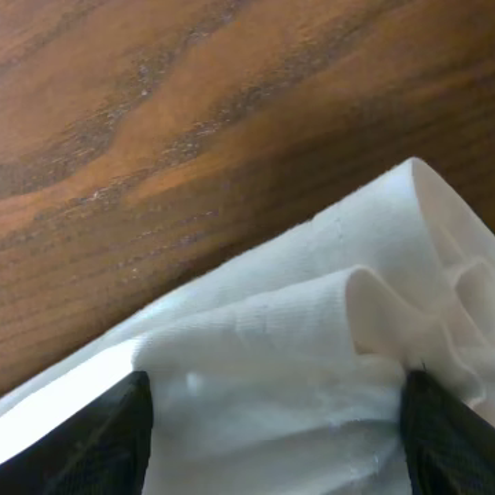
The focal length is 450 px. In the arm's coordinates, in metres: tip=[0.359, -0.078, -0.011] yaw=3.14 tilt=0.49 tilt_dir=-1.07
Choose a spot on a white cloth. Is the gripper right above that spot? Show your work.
White cloth: at (387, 289)
Spot straight below the gripper: (279, 408)
Error right in the image ≈ 0.022 m
Error up in the image ≈ 0.026 m
Image right, in the arm's axes = (cos(yaw), sin(yaw)) = (cos(3.14), sin(3.14)) = (-1.000, 0.002)
Image up, in the arm's axes = (-sin(yaw), cos(yaw)) = (-0.002, -1.000)
Move = error right * image right + error up * image up = 0.022 * (-1.000, 0.002) + 0.026 * (-0.002, -1.000) = (-0.022, -0.026) m
New position = tip + move = (0.359, -0.078) + (-0.022, -0.026) = (0.337, -0.104) m
Distance to move = sqrt((-0.022)^2 + (-0.026)^2) = 0.034 m
Lined up (within 0.02 m)? 0.034 >= 0.02, so no
